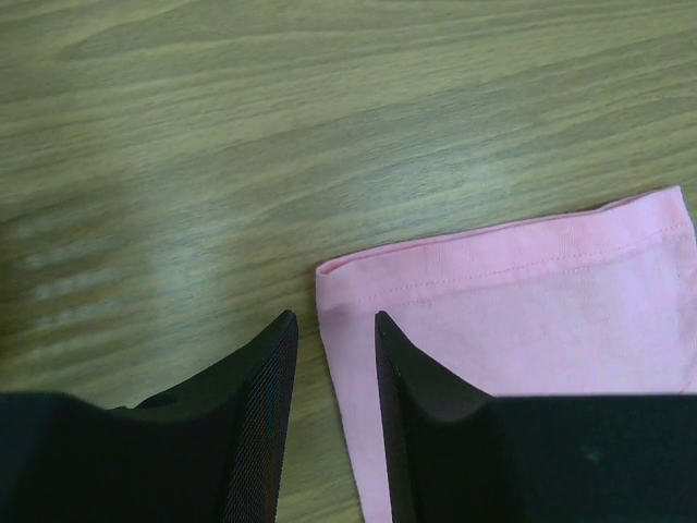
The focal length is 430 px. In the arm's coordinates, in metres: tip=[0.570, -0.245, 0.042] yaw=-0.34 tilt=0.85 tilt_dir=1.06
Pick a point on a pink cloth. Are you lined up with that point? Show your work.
Pink cloth: at (572, 304)
Going straight down, the gripper lands at: (327, 305)
Error right in the picture ≈ 0.110 m
Error up in the picture ≈ -0.003 m
Picture right, in the arm's axes = (cos(yaw), sin(yaw)) = (cos(-0.34), sin(-0.34)) = (0.943, -0.333)
Picture up, in the arm's axes = (-sin(yaw), cos(yaw)) = (0.333, 0.943)
Move = error right × picture right + error up × picture up = 0.110 × (0.943, -0.333) + (-0.003) × (0.333, 0.943) = (0.103, -0.039) m
Target = tip + move = (0.570, -0.245) + (0.103, -0.039) = (0.673, -0.284) m
Length of the move = √(0.103² + (-0.039)²) = 0.110 m
Lined up (within 0.02 m)? 0.110 ≥ 0.02, so no
